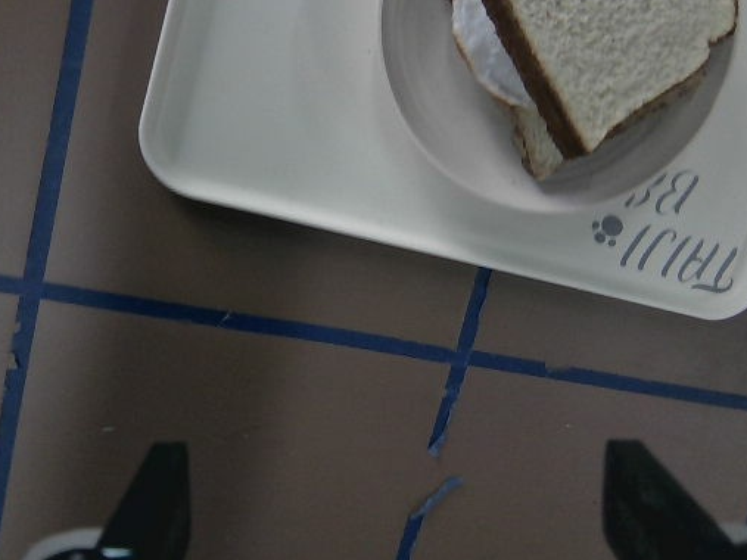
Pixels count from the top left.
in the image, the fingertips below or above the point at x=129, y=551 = above
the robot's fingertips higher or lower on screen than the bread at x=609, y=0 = lower
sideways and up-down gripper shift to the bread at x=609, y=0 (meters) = right 0.112, then up 0.138
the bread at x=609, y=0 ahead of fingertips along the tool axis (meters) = 0.166
